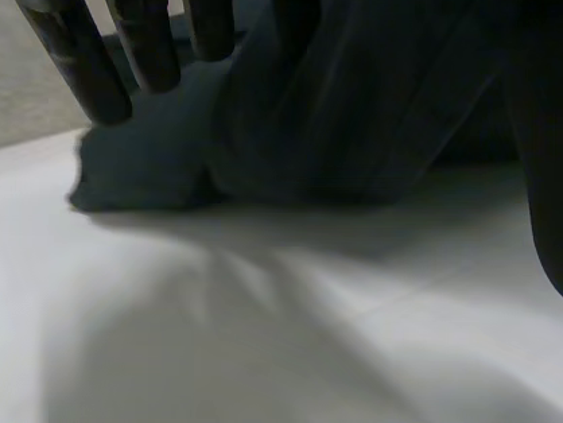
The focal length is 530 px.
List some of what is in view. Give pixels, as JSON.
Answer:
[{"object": "shorts", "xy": [388, 77]}]

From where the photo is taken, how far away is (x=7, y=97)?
1.950ft

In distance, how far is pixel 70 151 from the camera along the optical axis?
0.541 metres

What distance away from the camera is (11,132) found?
604mm

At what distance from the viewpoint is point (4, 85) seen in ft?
1.936

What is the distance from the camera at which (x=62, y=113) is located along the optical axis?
0.620m

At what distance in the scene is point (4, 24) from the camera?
576 mm
